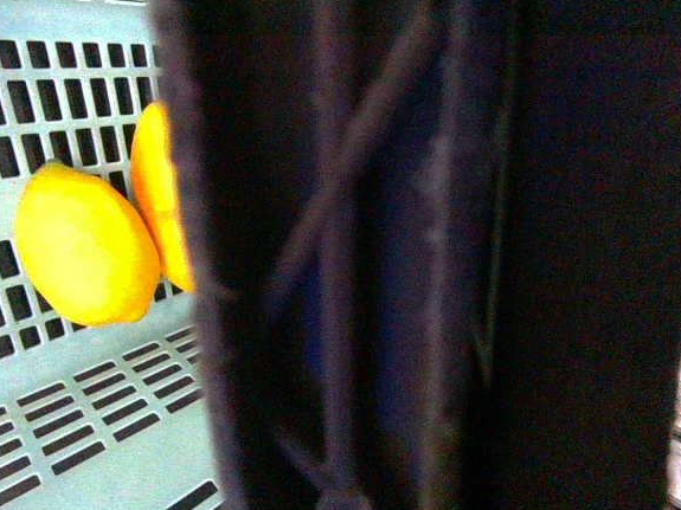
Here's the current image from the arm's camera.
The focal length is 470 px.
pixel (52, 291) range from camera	0.243 m
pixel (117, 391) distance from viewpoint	0.272 m
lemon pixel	(85, 249)
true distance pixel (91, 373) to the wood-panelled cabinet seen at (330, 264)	not in view
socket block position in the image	not in frame
